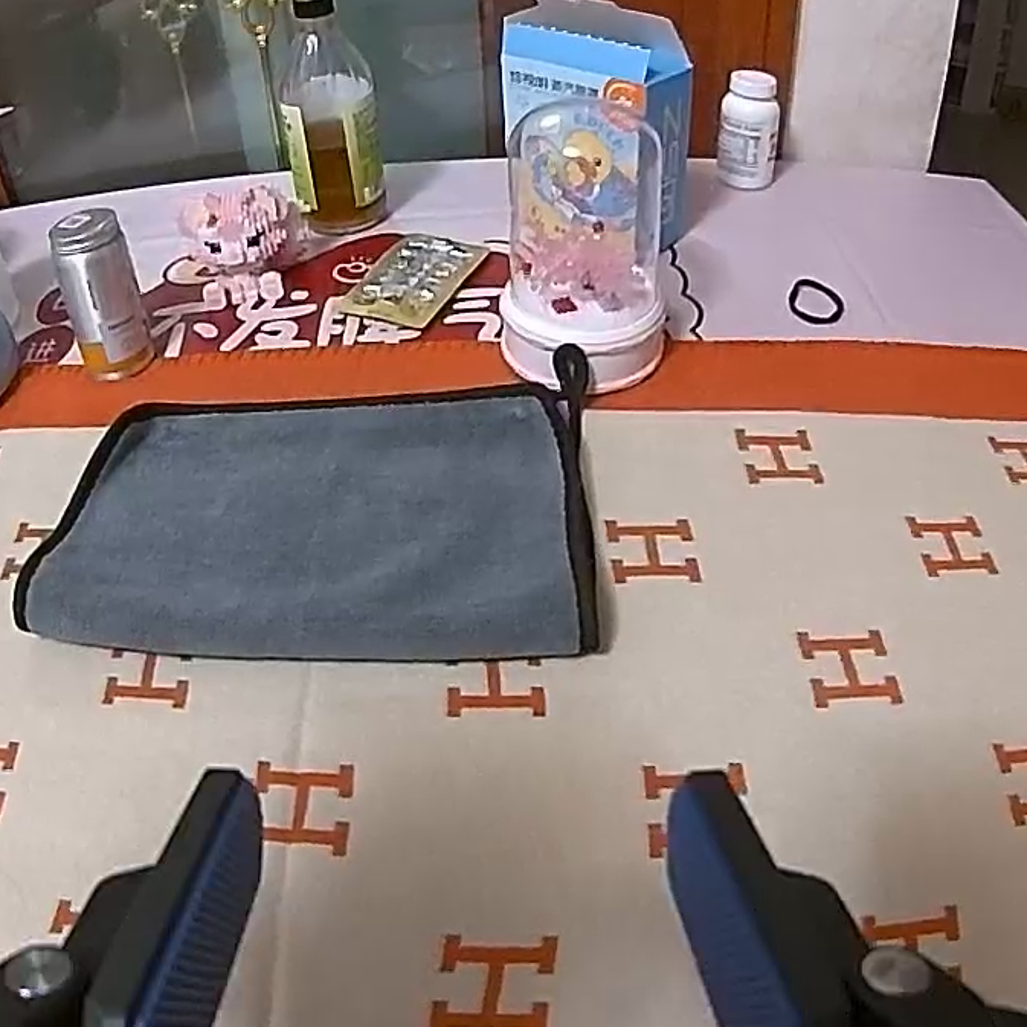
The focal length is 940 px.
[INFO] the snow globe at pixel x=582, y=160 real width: 9 cm.
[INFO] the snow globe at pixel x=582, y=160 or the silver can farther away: The silver can.
